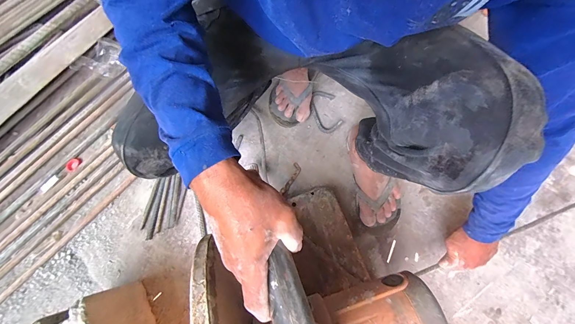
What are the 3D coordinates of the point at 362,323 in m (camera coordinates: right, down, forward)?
(0.090, 0.195, 0.335)

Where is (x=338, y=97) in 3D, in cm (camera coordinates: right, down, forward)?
(13.7, -17.4, 74.3)

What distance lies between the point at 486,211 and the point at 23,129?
105.5 cm

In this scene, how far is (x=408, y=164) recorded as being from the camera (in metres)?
0.30

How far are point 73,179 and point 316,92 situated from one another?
25.72 inches

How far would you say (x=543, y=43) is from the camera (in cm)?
24.7

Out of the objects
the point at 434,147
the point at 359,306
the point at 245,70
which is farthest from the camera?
the point at 245,70

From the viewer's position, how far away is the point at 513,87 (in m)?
0.22

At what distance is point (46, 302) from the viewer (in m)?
0.62

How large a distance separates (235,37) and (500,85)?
0.36 meters

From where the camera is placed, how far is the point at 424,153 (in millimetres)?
256

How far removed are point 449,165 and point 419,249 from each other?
477 mm

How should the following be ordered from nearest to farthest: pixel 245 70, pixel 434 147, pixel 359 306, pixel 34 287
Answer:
pixel 434 147 < pixel 359 306 < pixel 245 70 < pixel 34 287

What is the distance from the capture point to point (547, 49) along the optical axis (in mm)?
250

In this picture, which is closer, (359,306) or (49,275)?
(359,306)

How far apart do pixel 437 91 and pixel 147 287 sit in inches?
27.05

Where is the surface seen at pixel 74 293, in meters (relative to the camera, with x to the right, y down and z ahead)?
(-0.480, 0.296, 0.626)

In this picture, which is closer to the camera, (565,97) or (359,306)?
(565,97)

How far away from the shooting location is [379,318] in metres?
0.34

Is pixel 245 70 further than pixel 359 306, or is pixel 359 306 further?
pixel 245 70

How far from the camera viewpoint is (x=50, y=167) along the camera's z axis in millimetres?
689

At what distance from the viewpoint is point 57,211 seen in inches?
26.14

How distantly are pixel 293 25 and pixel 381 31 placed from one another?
9.4 cm
